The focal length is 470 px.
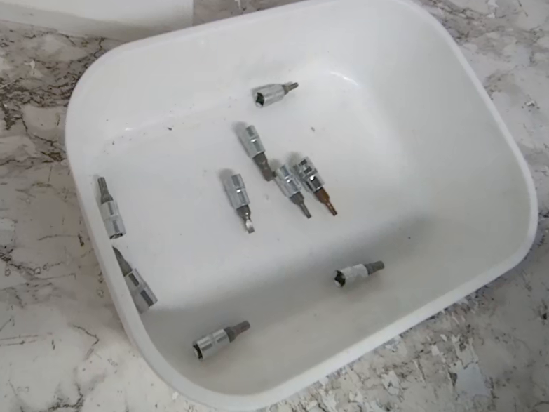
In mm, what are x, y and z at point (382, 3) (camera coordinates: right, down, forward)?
(61, -116, 315)

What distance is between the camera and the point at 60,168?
0.807 ft

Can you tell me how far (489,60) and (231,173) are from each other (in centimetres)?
25.9

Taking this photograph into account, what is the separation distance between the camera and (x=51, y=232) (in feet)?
0.768

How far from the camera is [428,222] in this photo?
1.195ft

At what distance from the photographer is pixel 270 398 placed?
20.3cm

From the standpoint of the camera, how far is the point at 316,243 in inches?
12.38

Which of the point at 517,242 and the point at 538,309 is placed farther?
the point at 538,309

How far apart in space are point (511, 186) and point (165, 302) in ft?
0.677

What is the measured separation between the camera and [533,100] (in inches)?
17.85

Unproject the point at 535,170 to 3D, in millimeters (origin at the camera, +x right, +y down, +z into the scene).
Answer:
(184, -27, 428)

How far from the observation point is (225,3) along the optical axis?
33.9 centimetres

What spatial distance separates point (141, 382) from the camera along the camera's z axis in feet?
0.783

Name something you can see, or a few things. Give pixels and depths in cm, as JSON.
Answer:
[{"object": "storage box", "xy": [423, 130], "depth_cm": 35.6}]

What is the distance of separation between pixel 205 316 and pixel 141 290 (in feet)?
0.132

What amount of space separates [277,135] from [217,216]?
72 millimetres

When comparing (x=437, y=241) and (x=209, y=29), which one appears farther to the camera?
(x=437, y=241)

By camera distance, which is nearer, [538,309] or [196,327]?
[196,327]
